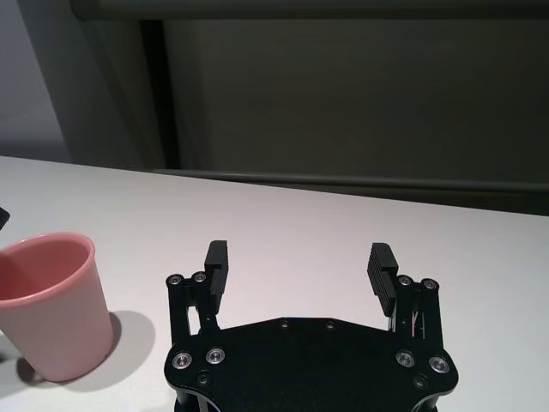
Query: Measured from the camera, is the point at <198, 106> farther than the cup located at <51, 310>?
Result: yes
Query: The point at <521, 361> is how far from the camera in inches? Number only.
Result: 9.4
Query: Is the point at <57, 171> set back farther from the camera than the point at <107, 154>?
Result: no
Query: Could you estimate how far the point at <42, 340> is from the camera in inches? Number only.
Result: 7.9
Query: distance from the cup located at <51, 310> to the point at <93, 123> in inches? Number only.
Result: 23.5
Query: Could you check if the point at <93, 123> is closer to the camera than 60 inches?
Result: yes
